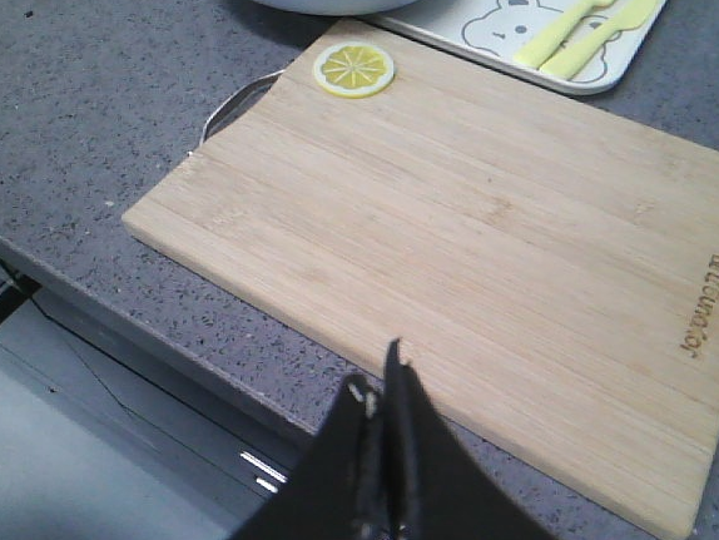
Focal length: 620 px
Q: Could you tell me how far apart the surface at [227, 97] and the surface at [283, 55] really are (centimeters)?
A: Somewhere around 6.0 cm.
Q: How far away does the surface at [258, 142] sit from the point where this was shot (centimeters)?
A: I'd estimate 39.4 cm.
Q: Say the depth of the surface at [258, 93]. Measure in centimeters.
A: About 44.2 cm.
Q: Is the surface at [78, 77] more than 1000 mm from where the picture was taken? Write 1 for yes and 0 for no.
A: 0
